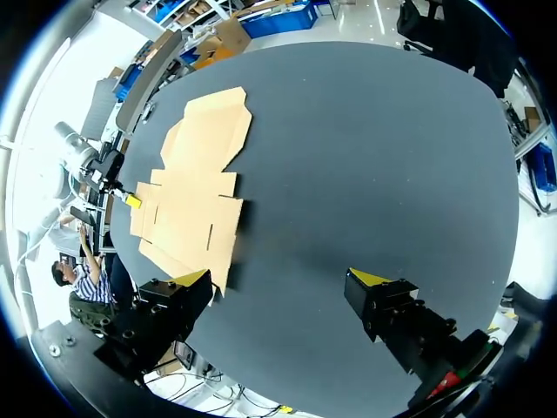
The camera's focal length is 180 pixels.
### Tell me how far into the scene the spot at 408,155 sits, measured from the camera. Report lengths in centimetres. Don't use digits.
Eighteen centimetres

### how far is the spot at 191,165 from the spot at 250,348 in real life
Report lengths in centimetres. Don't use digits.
Thirty-five centimetres

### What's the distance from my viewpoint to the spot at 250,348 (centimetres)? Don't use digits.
Twenty-three centimetres

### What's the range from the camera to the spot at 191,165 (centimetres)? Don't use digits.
Thirty-three centimetres

